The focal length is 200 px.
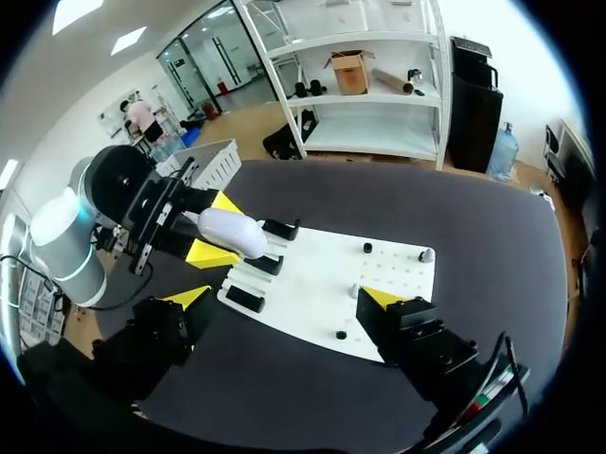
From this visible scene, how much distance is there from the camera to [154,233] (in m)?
0.161

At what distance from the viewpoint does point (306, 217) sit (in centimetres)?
34.0

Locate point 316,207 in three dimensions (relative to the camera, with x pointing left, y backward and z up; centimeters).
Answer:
(-4.4, -34.5, 2.3)

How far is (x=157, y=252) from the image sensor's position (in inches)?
16.34

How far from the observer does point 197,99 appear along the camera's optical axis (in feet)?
11.140

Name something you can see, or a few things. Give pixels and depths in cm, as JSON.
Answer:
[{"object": "case", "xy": [231, 234], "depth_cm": 12.7}, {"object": "board", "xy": [322, 303], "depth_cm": 23.8}]

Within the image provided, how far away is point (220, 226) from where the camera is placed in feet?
0.422

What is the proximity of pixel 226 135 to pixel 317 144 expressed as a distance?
5.984 ft

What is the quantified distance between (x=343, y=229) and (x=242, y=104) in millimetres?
4162

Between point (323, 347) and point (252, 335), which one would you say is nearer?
point (323, 347)

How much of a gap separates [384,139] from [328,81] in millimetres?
678

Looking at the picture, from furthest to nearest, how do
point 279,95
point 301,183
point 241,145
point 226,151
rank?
point 241,145
point 279,95
point 226,151
point 301,183

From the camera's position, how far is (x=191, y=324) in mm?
73

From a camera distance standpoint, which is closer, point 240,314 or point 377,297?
point 377,297

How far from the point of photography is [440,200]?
0.268m

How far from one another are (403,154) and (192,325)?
151.3cm

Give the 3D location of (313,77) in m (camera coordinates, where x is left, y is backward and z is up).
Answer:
(-0.197, -1.410, 1.252)

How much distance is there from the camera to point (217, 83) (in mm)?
3210
